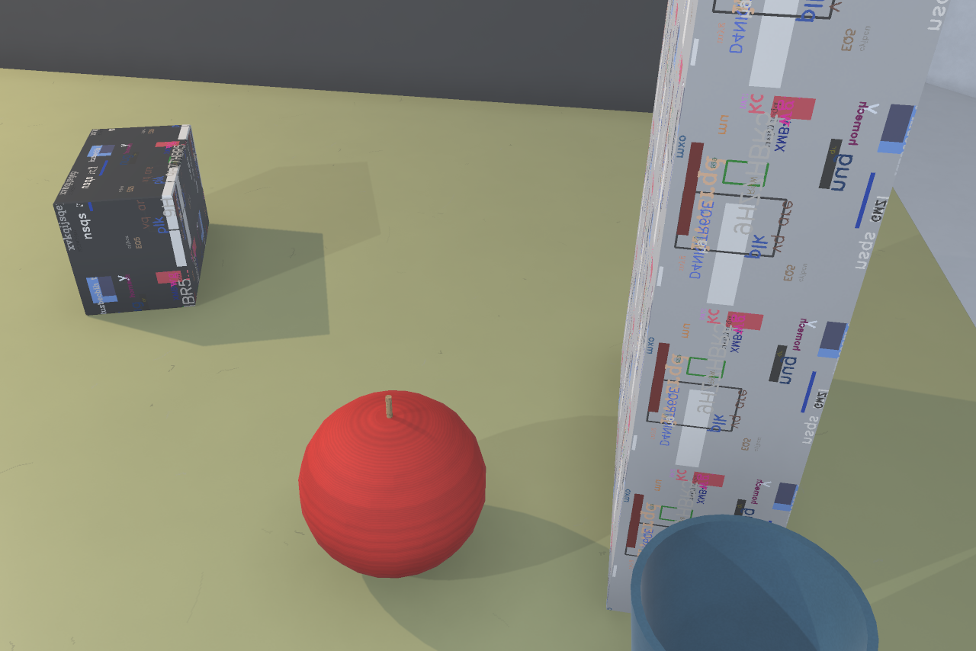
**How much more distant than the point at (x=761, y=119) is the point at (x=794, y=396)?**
2 inches

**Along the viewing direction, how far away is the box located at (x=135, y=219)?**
20 inches

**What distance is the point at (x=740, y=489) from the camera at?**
12 inches

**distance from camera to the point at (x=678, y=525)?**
11 inches

